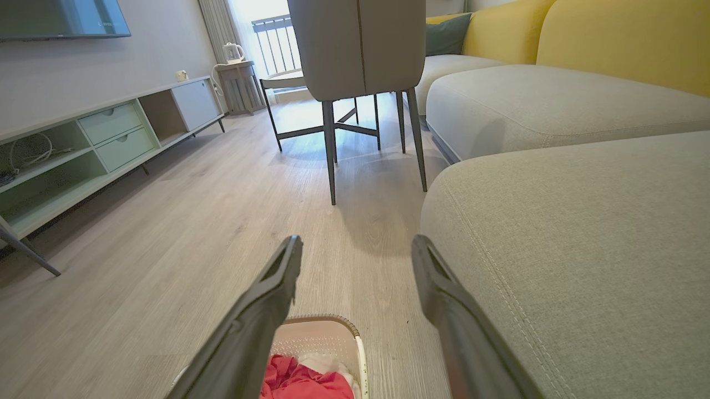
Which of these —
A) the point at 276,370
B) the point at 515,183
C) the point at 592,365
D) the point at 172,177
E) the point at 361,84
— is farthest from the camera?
the point at 172,177

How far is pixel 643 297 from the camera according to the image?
8.66 inches

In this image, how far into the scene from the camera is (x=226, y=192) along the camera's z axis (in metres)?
1.44

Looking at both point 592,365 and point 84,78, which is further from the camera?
point 84,78

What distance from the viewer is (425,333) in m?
0.59

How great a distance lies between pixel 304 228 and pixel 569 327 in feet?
2.86

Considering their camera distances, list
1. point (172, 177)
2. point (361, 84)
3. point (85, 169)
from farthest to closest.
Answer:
1. point (172, 177)
2. point (85, 169)
3. point (361, 84)

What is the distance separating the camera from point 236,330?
7.0 cm

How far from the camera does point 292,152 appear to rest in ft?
5.91

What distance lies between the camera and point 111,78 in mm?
1821

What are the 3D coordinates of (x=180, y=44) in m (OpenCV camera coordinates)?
(-1.624, -1.429, 2.518)

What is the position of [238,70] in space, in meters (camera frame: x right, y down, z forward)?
(-1.194, -1.305, 2.804)

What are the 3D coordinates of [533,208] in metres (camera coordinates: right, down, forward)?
(0.228, 0.014, 0.347)

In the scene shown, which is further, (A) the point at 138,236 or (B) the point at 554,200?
(A) the point at 138,236

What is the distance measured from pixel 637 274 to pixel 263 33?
11.635ft

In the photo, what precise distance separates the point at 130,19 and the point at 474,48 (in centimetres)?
264.6

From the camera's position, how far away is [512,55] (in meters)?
1.67

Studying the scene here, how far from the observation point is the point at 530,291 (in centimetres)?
27.3

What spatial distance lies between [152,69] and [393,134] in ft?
6.66

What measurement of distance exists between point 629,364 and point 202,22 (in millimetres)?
3808

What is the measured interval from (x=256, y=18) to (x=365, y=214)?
9.701 ft

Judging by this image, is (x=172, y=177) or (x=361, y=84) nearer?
(x=361, y=84)

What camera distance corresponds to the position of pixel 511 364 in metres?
0.06
